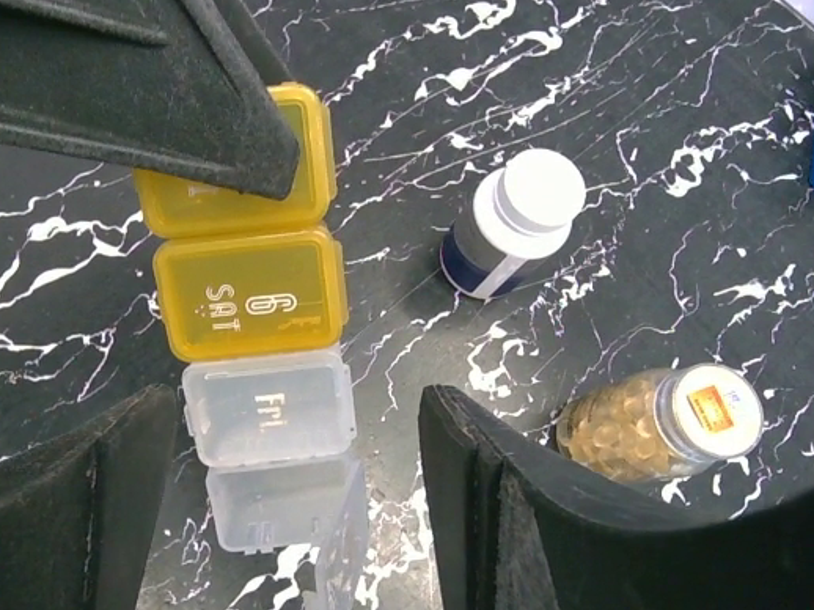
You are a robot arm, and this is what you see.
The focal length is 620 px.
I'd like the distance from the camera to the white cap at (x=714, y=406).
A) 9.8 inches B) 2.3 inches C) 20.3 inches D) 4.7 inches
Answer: A
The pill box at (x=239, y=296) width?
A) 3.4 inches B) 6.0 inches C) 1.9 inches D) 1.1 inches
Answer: D
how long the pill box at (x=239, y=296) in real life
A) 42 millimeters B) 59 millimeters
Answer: A
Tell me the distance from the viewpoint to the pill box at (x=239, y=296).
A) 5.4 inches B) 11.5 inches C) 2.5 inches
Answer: A
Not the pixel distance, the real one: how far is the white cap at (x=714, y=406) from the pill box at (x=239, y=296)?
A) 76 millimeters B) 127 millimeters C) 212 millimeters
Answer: C
